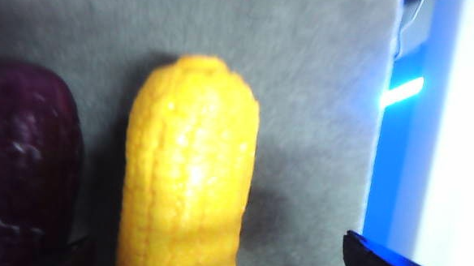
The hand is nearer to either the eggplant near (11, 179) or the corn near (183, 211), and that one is the corn.
